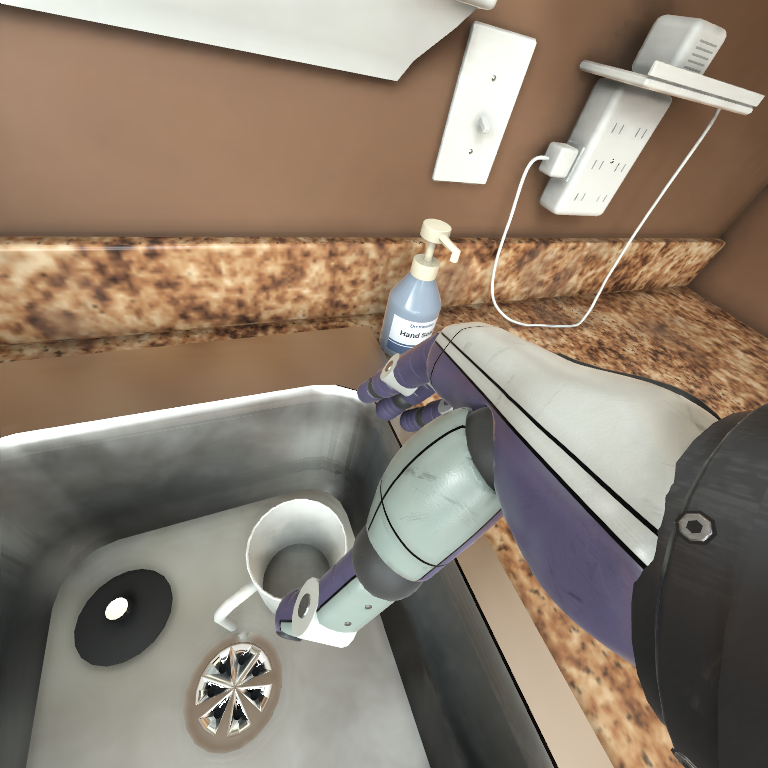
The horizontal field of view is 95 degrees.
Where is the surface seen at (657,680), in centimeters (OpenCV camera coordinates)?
(3.4, 3.7, 4.3)

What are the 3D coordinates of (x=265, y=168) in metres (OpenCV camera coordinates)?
(-0.108, -0.196, 0.316)

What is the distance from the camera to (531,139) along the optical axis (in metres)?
0.392

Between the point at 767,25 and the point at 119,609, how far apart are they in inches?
36.68

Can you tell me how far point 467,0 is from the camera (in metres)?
0.250

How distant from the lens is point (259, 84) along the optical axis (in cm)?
27.3

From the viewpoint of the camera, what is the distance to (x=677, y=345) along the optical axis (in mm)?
570

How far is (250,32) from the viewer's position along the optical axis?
0.242 metres

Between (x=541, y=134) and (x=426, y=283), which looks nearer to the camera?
(x=426, y=283)

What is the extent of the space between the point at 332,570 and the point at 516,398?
3.09 inches

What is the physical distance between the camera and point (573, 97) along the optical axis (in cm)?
37.5

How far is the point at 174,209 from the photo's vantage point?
31.3 cm

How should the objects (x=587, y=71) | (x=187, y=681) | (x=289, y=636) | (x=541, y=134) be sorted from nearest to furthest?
(x=289, y=636), (x=187, y=681), (x=587, y=71), (x=541, y=134)

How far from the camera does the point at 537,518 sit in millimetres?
61

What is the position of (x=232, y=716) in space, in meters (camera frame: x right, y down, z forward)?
(-0.136, 0.299, 0.313)

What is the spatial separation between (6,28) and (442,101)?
314mm

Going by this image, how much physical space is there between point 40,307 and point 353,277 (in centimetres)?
29.6

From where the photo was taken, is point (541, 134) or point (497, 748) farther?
point (541, 134)

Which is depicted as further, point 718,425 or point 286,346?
point 286,346

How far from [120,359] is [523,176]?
468mm

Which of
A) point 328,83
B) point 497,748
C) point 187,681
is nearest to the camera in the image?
point 497,748

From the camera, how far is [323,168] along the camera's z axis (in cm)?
33.4

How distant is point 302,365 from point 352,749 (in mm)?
360
